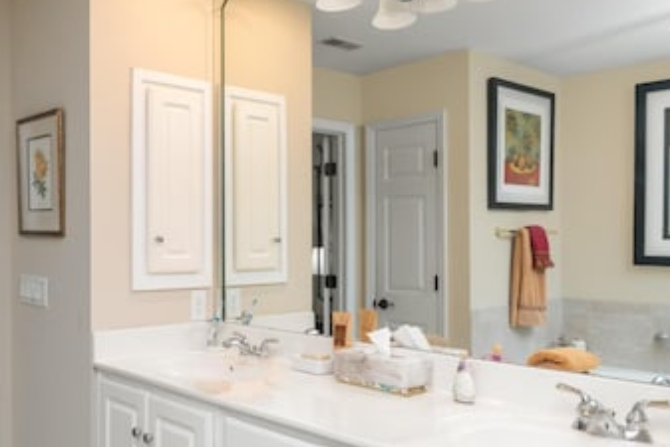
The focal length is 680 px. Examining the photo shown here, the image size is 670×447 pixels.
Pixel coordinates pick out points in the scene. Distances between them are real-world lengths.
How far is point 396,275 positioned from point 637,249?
2.42 ft

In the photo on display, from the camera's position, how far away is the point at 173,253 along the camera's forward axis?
8.49 feet

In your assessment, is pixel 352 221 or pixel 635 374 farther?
pixel 352 221

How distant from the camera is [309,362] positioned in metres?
2.31

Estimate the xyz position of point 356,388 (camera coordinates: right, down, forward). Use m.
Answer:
(0.06, 0.50, 2.11)

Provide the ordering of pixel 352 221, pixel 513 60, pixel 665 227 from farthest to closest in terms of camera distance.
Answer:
pixel 352 221 > pixel 513 60 > pixel 665 227

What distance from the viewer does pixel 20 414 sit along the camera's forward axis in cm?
271

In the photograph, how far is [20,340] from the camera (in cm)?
271

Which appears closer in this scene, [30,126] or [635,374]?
[635,374]

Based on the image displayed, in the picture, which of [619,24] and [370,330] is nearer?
[619,24]

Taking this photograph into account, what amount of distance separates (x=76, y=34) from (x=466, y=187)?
1.49 m

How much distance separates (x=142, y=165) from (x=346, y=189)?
770mm

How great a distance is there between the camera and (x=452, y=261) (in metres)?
2.18

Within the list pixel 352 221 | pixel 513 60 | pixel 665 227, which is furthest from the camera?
pixel 352 221

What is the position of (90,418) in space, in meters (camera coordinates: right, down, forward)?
(-0.88, 0.70, 2.33)

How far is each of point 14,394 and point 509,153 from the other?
2.20m

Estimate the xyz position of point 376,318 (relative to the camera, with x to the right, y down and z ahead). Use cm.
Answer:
(13, 32, 236)

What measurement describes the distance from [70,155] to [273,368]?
3.57 ft

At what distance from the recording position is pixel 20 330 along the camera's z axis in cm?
271

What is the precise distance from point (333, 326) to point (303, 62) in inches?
38.9

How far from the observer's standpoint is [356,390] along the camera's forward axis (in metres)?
2.08

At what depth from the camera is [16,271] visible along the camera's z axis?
273 cm

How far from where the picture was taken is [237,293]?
8.93 ft
